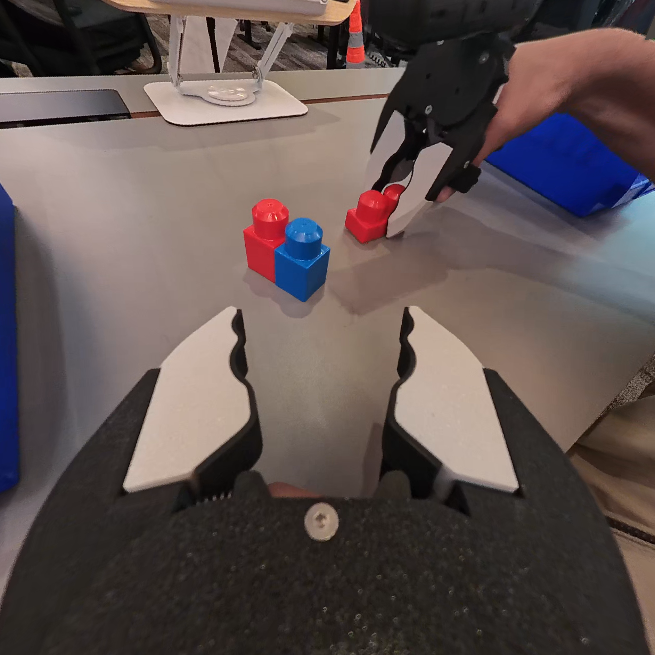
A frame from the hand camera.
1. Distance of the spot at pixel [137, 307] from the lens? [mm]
About 208 millimeters
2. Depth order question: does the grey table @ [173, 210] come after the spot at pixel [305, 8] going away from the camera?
No
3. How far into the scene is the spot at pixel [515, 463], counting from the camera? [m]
About 0.062 meters
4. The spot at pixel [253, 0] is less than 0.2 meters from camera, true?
No
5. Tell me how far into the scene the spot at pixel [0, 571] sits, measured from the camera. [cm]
About 12.1 centimeters
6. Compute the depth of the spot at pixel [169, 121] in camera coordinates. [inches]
About 15.0 inches
